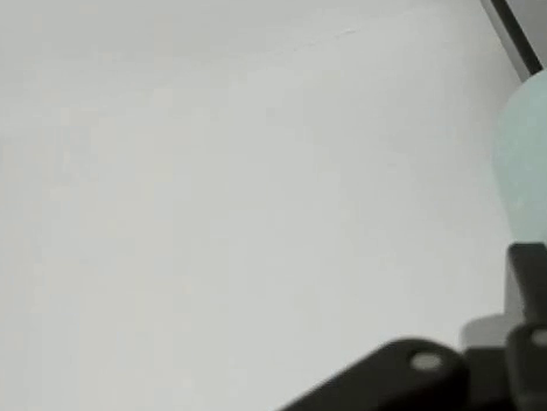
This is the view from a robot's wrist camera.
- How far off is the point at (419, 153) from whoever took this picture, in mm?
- I'd say 624 millimeters.
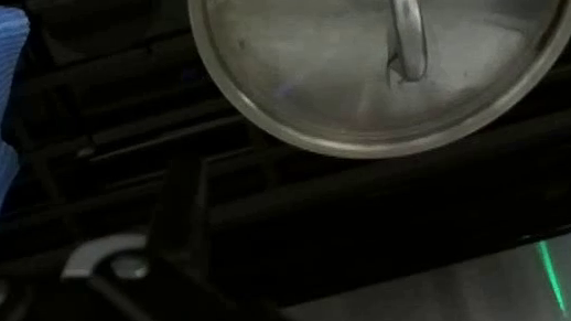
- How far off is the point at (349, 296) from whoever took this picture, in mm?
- I'd say 564 millimeters.
